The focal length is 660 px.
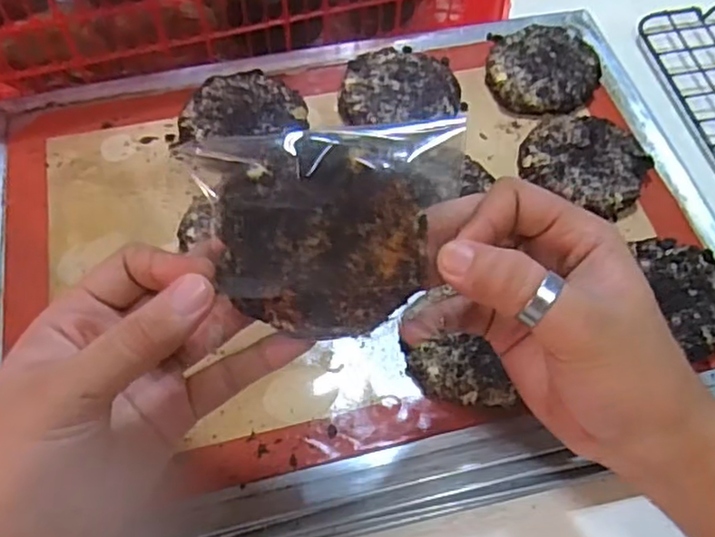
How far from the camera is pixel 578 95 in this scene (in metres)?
0.467

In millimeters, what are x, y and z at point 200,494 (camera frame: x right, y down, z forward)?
(-77, 112, 322)

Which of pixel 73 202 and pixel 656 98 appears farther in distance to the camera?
pixel 656 98

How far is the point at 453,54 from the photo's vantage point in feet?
1.660

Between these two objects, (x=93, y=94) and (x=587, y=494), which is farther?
(x=93, y=94)

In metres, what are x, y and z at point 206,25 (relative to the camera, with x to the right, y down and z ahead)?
(-0.113, -0.181, 0.507)

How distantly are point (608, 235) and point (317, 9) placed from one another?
1.123 ft

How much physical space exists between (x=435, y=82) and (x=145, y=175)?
210mm

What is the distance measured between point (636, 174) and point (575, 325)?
0.231m

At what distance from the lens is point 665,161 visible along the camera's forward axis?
452mm

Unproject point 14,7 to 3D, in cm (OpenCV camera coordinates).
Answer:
(-22.6, -17.2, 45.2)

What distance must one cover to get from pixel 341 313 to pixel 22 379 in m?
0.116

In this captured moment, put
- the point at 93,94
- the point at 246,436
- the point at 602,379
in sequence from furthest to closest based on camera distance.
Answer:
the point at 93,94 > the point at 246,436 > the point at 602,379

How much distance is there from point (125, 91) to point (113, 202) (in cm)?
10.8

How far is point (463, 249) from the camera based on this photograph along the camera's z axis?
0.258 metres

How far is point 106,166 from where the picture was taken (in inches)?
17.82

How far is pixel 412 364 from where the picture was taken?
355 mm

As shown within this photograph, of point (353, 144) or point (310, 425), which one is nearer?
point (353, 144)

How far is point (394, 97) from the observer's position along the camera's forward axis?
1.524ft

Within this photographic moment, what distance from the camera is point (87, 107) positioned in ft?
1.591

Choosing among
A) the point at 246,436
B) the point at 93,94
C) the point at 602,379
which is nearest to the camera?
the point at 602,379

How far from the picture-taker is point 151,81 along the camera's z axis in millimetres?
498

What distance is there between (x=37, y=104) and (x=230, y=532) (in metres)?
0.343
